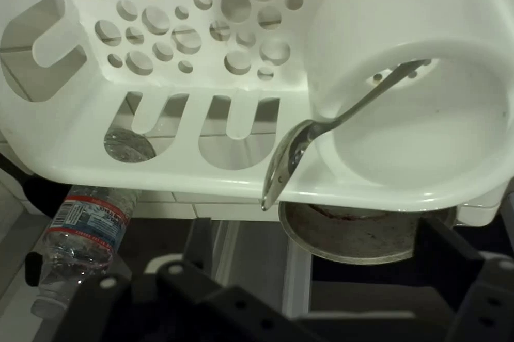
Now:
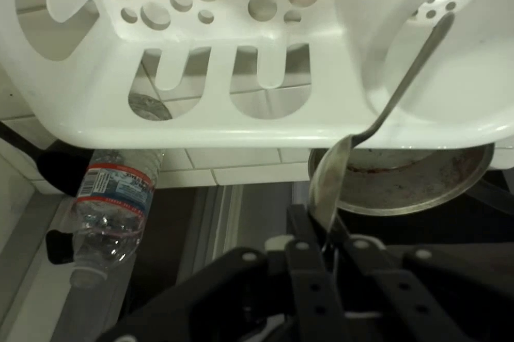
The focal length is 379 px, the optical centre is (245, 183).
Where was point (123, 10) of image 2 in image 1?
[110, 55]
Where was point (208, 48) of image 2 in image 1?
[186, 95]
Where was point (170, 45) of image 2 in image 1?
[152, 89]
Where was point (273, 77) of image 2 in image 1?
[241, 129]
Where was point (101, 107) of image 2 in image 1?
[78, 145]
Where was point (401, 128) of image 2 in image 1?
[355, 188]
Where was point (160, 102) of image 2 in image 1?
[144, 138]
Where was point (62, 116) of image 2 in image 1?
[38, 153]
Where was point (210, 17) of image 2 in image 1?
[190, 67]
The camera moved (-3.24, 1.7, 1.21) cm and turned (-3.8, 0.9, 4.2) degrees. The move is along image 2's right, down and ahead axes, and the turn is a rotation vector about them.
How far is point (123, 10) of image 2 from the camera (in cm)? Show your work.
Same point in image 1: (110, 55)
Lens distortion: small
Corrected for the turn = (110, 55) rotated by (3.8, -0.9, -4.2) degrees = (90, 36)
Parallax in x = 90 - 123 = -33 px
Pixels from centre = 90 - 245 = -155 px
Depth = (focal length * move right - pixels from centre * move ahead) / parallax = (379 * (-3.24) - (-155) * 1.21) / (-33) = (-1227.96 - (-187.55)) / (-33) = -1040.41 / (-33) = 31.5 cm
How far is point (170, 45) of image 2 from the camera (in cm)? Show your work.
Same point in image 1: (152, 89)
Lens distortion: small
Corrected for the turn = (152, 89) rotated by (3.8, -0.9, -4.2) degrees = (136, 69)
Parallax in x = 136 - 170 = -34 px
Pixels from centre = 136 - 245 = -109 px
Depth = (focal length * move right - pixels from centre * move ahead) / parallax = (379 * (-3.24) - (-109) * 1.21) / (-34) = (-1227.96 - (-131.89)) / (-34) = -1096.07 / (-34) = 32.2 cm
